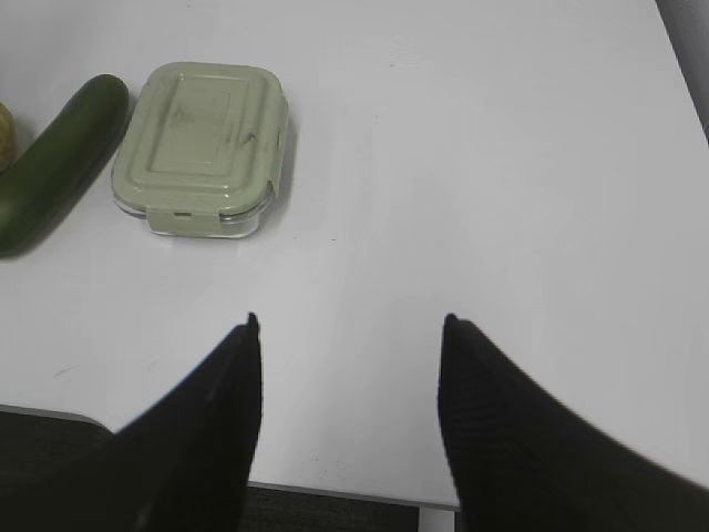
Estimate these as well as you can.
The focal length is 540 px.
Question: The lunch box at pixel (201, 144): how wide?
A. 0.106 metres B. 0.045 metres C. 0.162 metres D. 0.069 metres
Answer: A.

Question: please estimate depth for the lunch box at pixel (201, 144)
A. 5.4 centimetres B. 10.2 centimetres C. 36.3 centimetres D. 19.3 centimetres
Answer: C.

